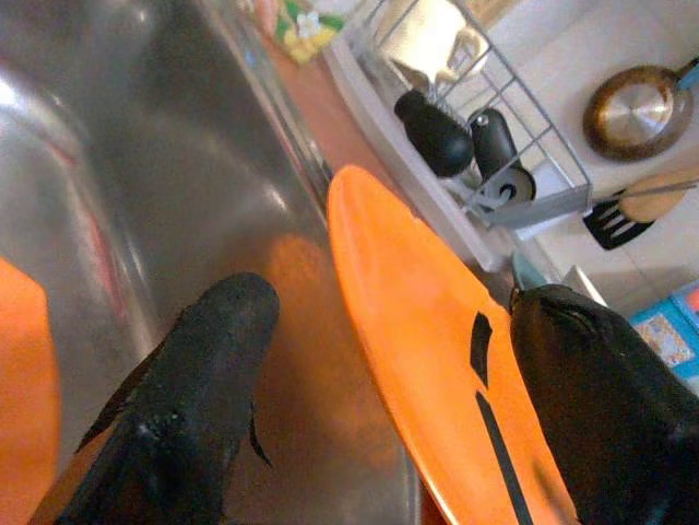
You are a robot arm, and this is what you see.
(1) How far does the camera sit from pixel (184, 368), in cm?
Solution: around 7 centimetres
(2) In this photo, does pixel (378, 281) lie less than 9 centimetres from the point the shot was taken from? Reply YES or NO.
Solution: NO
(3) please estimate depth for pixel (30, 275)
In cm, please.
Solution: around 25 centimetres
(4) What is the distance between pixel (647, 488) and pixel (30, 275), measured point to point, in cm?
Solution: around 30 centimetres
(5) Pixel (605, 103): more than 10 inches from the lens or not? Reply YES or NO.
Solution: YES
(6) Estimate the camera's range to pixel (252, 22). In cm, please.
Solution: around 31 centimetres
